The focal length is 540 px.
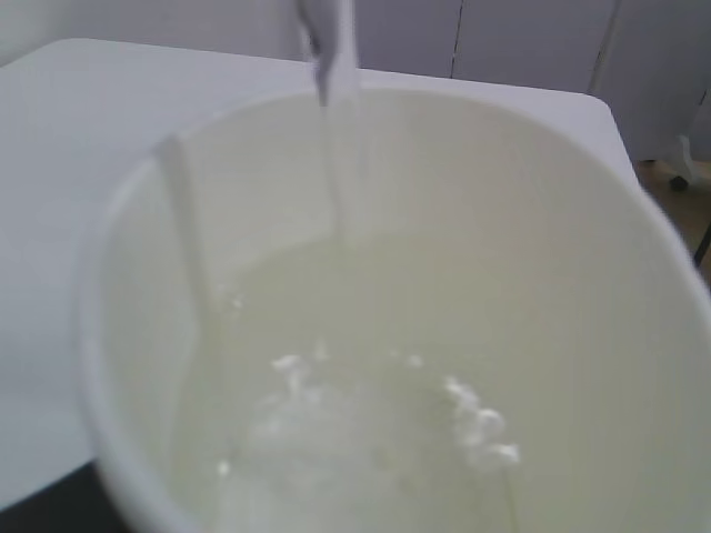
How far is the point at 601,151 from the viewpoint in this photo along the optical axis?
0.46 meters

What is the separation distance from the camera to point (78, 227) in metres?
0.35

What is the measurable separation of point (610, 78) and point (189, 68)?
4.267 feet

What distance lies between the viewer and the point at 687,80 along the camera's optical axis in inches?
58.69

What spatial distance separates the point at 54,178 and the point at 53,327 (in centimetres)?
15.8

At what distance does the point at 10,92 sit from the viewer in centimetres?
50.8

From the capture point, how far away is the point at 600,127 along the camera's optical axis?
498mm

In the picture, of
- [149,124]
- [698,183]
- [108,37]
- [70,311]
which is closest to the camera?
[70,311]

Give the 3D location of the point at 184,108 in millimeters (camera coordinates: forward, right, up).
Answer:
(499, -155, 127)

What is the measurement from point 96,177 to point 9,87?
0.671 ft

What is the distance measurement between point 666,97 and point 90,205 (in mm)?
1602

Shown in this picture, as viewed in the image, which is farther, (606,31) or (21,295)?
(606,31)

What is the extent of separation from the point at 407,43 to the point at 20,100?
1.24m

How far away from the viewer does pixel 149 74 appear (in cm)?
55.6

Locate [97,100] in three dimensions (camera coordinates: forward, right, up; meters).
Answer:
(0.502, -0.235, 0.135)

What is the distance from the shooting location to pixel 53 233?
13.60 inches

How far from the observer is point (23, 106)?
487mm

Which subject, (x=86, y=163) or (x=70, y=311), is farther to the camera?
(x=86, y=163)

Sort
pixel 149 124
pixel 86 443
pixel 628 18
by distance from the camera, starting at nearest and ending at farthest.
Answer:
pixel 86 443, pixel 149 124, pixel 628 18

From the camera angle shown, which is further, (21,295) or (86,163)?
(86,163)

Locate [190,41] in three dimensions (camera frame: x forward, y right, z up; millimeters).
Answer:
(839, -252, 316)

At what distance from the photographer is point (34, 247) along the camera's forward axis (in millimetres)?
335

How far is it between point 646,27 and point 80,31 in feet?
4.39
